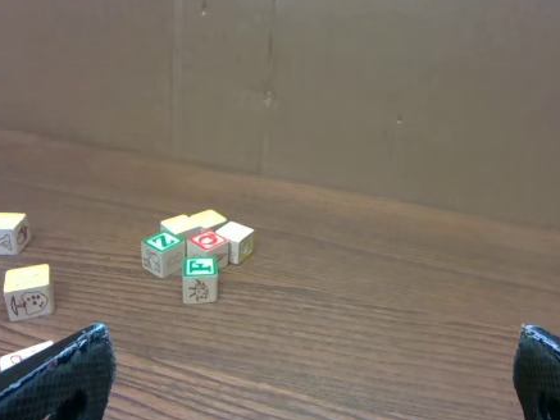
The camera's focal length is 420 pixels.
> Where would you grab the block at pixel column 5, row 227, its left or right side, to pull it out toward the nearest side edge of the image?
left
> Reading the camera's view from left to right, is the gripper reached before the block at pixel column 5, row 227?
no
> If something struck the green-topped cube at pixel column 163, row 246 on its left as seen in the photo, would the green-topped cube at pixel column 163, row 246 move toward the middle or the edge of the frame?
the middle
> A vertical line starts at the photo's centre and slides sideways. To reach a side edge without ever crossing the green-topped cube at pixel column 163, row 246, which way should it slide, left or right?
right
